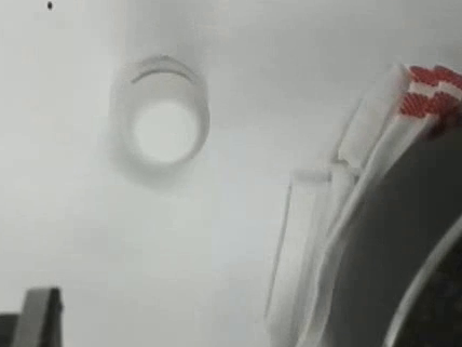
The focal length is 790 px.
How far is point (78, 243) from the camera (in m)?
0.400
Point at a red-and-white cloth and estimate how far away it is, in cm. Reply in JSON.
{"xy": [410, 105], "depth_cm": 34.5}
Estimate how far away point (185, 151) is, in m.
0.302
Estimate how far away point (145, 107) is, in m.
0.300
